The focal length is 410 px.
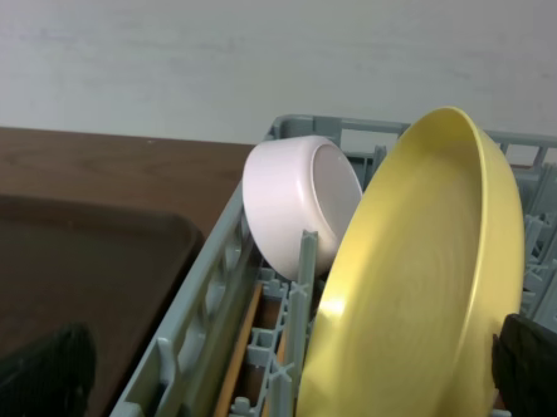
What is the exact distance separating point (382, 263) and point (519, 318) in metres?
0.17

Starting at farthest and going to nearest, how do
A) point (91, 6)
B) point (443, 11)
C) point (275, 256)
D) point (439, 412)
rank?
1. point (91, 6)
2. point (443, 11)
3. point (275, 256)
4. point (439, 412)

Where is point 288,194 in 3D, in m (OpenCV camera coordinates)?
(0.007, -0.010, 0.280)

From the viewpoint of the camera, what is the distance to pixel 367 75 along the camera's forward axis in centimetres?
55.0

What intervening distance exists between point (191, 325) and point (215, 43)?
17.19 inches

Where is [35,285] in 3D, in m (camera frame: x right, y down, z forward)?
(-0.205, 0.065, 0.349)

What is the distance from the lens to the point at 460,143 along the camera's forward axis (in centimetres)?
18.2

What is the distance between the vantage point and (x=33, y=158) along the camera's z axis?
56.2 centimetres

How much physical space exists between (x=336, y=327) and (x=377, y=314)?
0.109 ft

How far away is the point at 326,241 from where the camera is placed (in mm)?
282

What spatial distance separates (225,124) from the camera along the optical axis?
0.61 metres

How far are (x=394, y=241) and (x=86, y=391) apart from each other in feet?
0.64

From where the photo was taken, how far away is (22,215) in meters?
0.44

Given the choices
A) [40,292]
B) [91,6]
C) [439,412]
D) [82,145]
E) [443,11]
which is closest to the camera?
[439,412]

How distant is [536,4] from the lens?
0.49 m

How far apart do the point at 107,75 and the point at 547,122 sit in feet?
2.06

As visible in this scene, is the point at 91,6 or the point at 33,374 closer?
the point at 33,374

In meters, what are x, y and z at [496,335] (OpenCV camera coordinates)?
(0.054, 0.031, 0.099)

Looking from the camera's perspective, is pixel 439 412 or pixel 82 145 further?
pixel 82 145

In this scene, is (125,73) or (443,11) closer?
(443,11)

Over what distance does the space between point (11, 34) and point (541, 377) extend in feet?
2.35

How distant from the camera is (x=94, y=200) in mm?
472

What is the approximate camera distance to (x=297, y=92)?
22.49 inches
